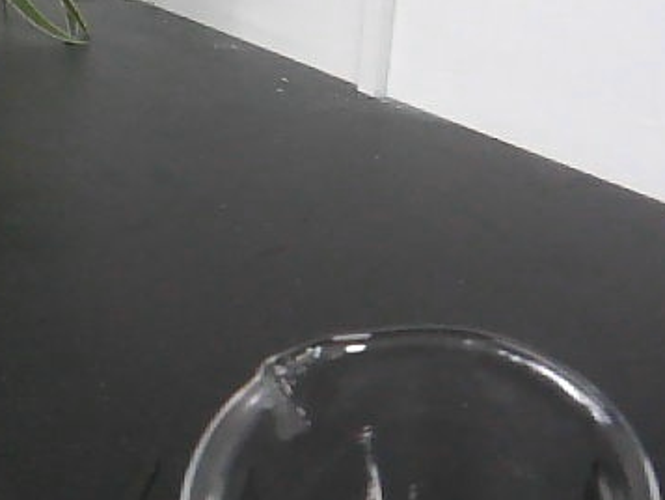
When the point at column 133, row 21 and the point at column 319, row 157 are compared by distance to the camera, the closer is the point at column 319, row 157.
When the point at column 90, row 8 and the point at column 313, row 122 are compared by distance to the camera, the closer is the point at column 313, row 122.
When the point at column 434, row 170 and the point at column 6, row 198 are compared by distance to the camera, the closer is the point at column 6, row 198.
The range from the camera to the point at column 425, row 125 is 31.2 inches.
distance from the point at column 133, row 21 to the point at column 313, row 122 is roughly 14.4 inches
